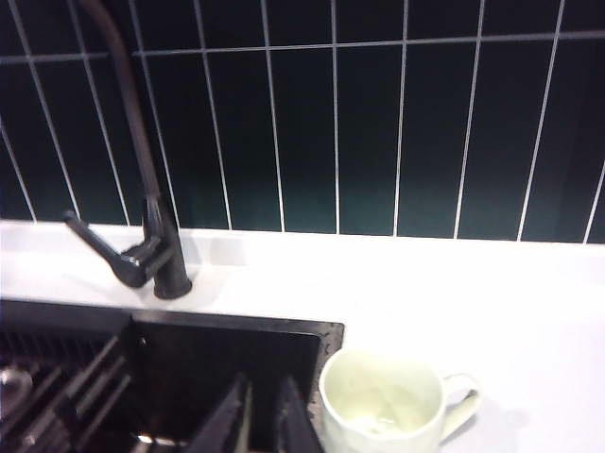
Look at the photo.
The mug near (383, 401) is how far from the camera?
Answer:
approx. 36.3 cm
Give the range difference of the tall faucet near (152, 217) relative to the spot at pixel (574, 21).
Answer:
approx. 9.2 cm
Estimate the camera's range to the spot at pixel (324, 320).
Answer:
approx. 51.7 cm
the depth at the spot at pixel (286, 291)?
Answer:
approx. 57.3 cm
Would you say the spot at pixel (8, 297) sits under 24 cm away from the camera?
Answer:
no
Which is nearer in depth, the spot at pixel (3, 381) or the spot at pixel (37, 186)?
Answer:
the spot at pixel (3, 381)
